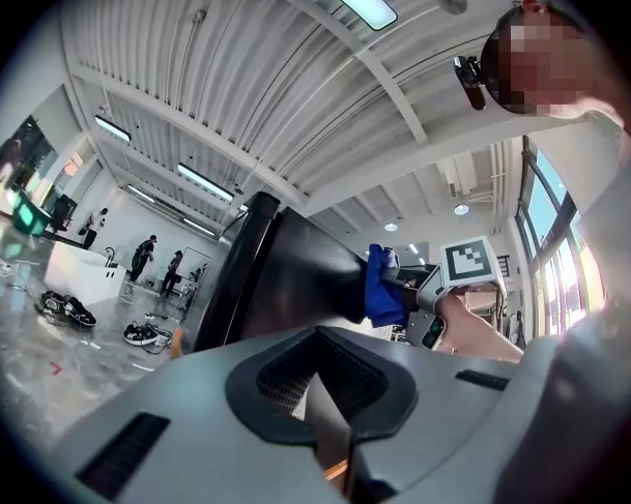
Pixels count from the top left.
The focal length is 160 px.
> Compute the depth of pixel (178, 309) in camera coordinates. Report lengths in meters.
3.076 meters.
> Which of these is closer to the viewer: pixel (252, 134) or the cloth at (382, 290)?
The cloth at (382, 290).
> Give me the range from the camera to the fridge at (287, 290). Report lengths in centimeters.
17.9 centimeters.
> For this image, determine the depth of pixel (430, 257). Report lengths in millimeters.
5219 millimeters.
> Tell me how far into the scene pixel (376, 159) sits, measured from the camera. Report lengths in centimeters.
165.4 centimeters.
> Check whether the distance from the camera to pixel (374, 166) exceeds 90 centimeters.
Yes.
